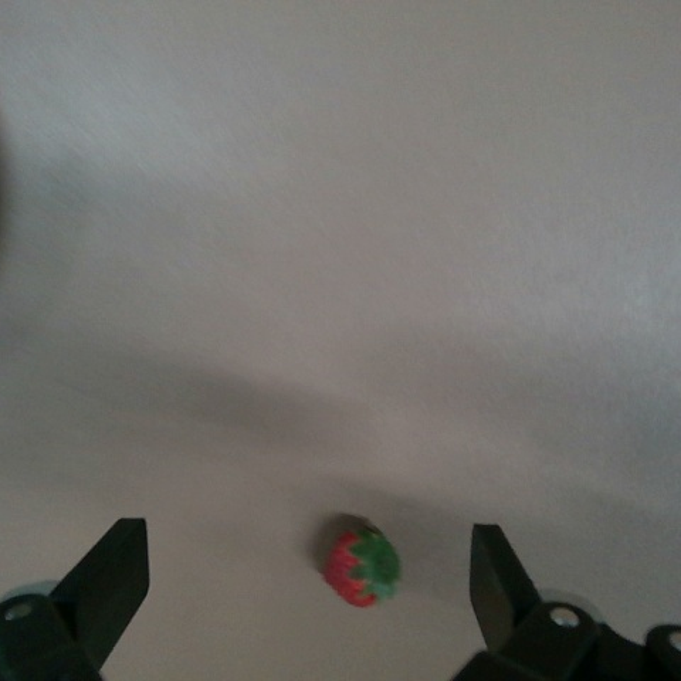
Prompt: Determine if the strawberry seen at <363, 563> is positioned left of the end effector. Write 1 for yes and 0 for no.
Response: 0

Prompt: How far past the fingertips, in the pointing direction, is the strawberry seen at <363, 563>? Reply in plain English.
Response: In the gripper's forward direction, the gap from the tips to the strawberry seen at <363, 563> measures 6.0 centimetres.

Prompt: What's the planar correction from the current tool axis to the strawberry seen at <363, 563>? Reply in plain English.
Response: Aligning the claw with the strawberry seen at <363, 563> in the gripper frame takes 1.8 centimetres to the right and 3.3 centimetres down.

